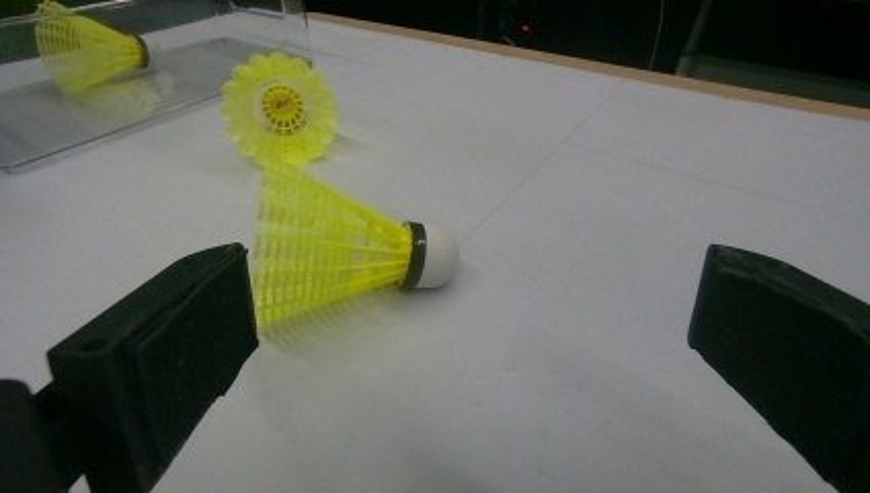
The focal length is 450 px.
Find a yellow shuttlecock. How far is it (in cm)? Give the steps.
Location: (280, 111)
Edge pixels: (225, 119), (332, 100)
Apparent size = sqrt((332 - 225)**2 + (119 - 100)**2) = 109 px
Real size ~ 6.1 cm
Depth = focal length * real size / apparent size = 450 * 6.1 / 109 = 25.2 cm
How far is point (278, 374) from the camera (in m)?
0.155
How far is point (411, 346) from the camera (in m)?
0.165
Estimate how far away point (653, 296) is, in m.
0.186
